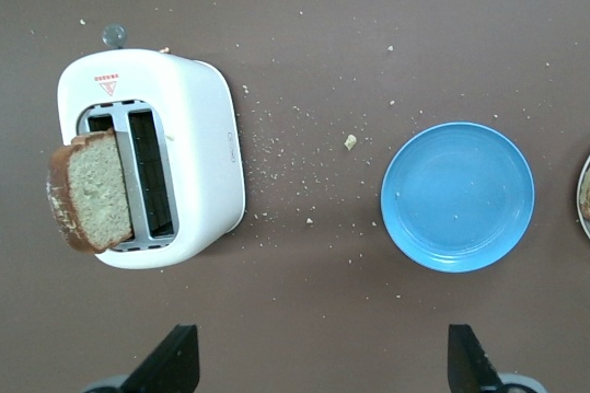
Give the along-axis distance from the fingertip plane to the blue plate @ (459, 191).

40.0 cm

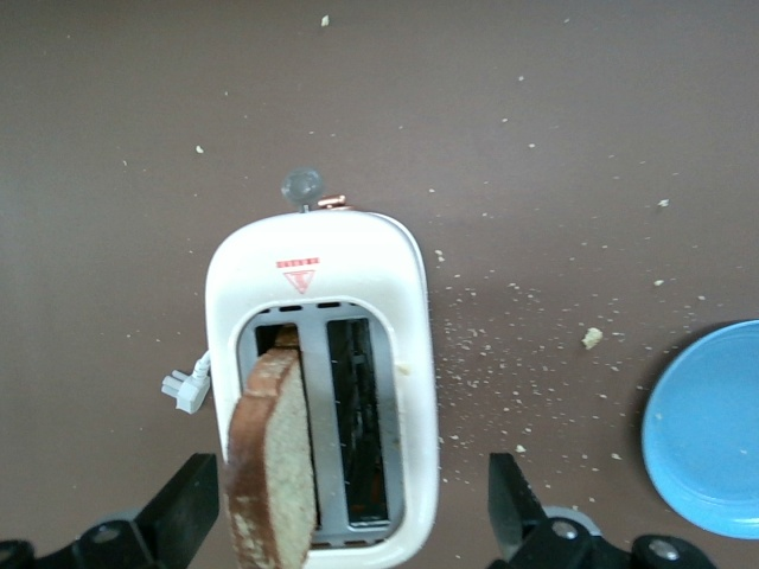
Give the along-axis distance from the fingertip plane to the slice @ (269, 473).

3.7 cm

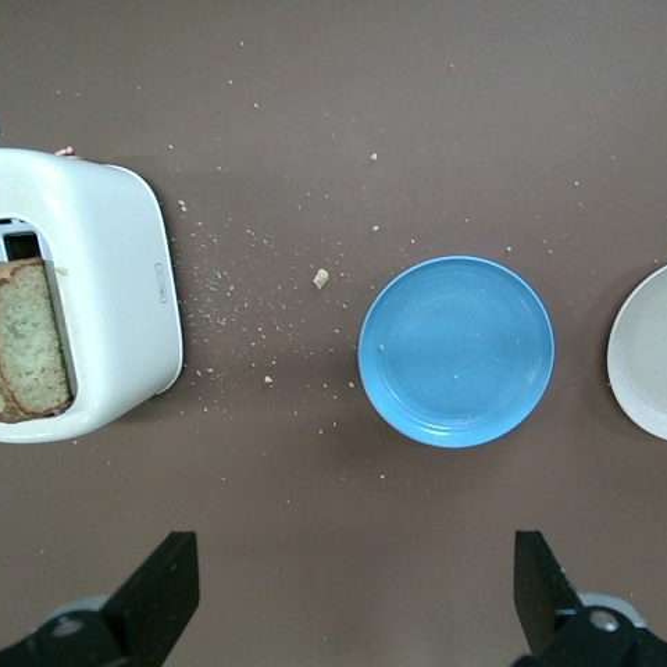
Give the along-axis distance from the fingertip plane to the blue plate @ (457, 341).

39.7 cm

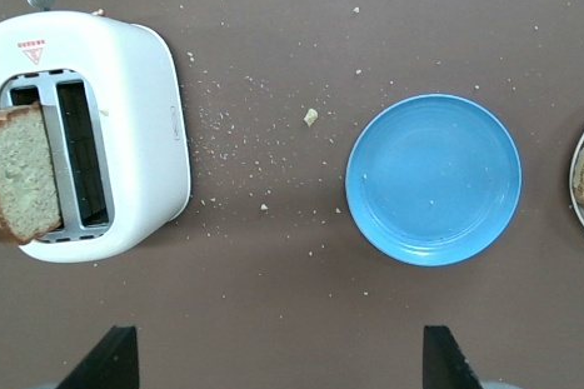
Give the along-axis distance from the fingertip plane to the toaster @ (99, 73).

25.2 cm

